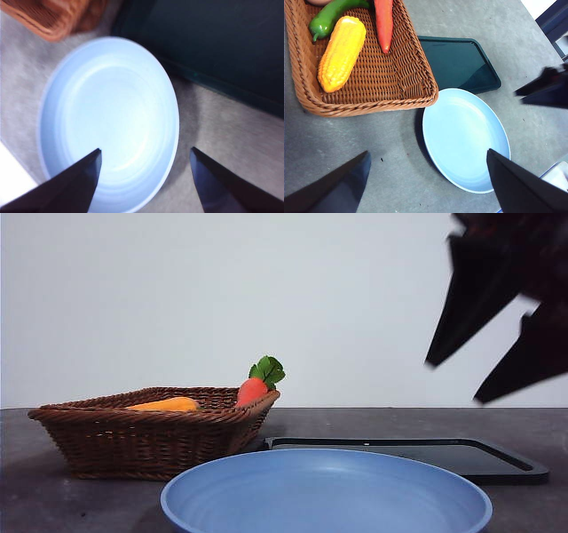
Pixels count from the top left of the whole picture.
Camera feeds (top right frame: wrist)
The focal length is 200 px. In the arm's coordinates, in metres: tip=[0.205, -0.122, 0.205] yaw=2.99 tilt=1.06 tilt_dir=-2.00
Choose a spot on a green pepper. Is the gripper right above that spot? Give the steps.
Green pepper: pixel (328, 17)
Going straight down, the gripper lands at: (364, 208)
Offset right in the picture: about -0.118 m
Offset up in the picture: about 0.254 m
Picture right, in the arm's axes = (cos(yaw), sin(yaw)) = (cos(2.99), sin(2.99)) = (-0.989, 0.151)
Picture up, in the arm's axes = (-sin(yaw), cos(yaw)) = (-0.151, -0.989)
Move = offset right * picture right + offset up * picture up = -0.118 * (-0.989, 0.151) + 0.254 * (-0.151, -0.989) = (0.078, -0.269) m
New position = tip + move = (0.205, -0.122) + (0.078, -0.269) = (0.283, -0.391) m
Length of the move = sqrt(0.078^2 + (-0.269)^2) = 0.280 m
Lined up (within 0.02 m)? 0.280 >= 0.02, so no
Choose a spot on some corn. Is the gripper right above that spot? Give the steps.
Corn: pixel (342, 53)
Going straight down, the gripper lands at: (364, 208)
Offset right in the picture: about -0.080 m
Offset up in the picture: about 0.180 m
Picture right, in the arm's axes = (cos(yaw), sin(yaw)) = (cos(2.99), sin(2.99)) = (-0.989, 0.151)
Picture up, in the arm's axes = (-sin(yaw), cos(yaw)) = (-0.151, -0.989)
Move = offset right * picture right + offset up * picture up = -0.080 * (-0.989, 0.151) + 0.180 * (-0.151, -0.989) = (0.052, -0.190) m
New position = tip + move = (0.205, -0.122) + (0.052, -0.190) = (0.257, -0.312) m
Length of the move = sqrt(0.052^2 + (-0.190)^2) = 0.197 m
Lined up (within 0.02 m)? 0.197 >= 0.02, so no
